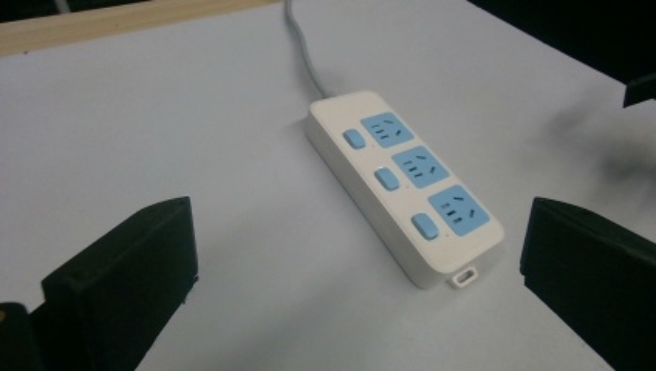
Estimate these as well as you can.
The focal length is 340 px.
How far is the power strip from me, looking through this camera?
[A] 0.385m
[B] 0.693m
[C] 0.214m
[C] 0.214m
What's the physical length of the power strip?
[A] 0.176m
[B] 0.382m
[A] 0.176m
